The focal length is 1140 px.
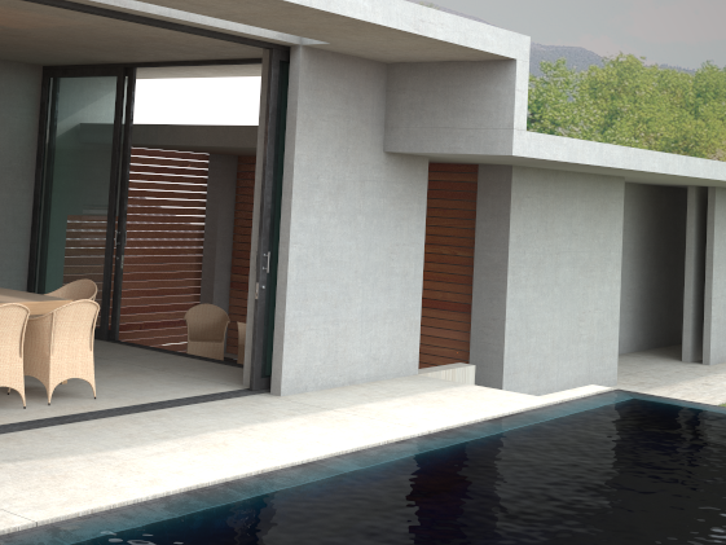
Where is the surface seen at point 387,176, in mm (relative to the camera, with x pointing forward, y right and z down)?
(11886, 255, -994)

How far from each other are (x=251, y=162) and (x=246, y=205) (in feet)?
2.10

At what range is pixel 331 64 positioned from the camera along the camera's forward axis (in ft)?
36.0

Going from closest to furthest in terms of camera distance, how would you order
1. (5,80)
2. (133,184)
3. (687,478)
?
(687,478) < (5,80) < (133,184)

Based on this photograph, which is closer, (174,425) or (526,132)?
(174,425)

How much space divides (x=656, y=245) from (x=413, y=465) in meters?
14.2

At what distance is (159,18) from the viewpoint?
9.29 m

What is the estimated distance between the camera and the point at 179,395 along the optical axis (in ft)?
33.9

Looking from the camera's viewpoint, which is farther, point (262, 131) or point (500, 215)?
point (500, 215)

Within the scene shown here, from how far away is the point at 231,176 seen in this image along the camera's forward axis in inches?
669

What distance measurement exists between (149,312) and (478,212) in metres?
5.18

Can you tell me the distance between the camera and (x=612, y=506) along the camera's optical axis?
25.5ft

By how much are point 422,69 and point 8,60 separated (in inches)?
210

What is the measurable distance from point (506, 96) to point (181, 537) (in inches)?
234

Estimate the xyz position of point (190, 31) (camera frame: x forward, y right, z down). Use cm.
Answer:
(968, -149, -207)

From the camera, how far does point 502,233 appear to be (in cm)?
1411

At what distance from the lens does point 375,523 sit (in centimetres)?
701

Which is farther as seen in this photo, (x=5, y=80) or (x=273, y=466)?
(x=5, y=80)

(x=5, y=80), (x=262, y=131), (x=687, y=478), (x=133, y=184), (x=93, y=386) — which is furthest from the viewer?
(x=133, y=184)

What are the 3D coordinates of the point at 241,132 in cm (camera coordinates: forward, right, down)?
(1293, -139, -159)

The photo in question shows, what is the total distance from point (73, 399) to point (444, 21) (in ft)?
14.9

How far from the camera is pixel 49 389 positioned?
952cm

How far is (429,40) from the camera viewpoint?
9835 millimetres
